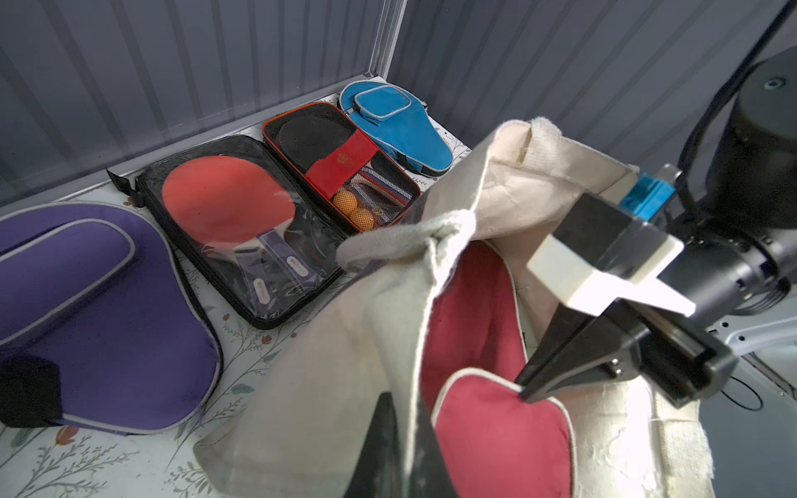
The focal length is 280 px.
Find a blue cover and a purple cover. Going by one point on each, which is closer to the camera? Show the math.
Blue cover: at (388, 113), depth ≈ 59.1 cm
Purple cover: at (131, 346), depth ≈ 28.9 cm
Depths: 28.9 < 59.1
Closer: purple cover
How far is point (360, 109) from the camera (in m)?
0.570
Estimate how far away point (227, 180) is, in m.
0.400
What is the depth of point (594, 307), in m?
0.127
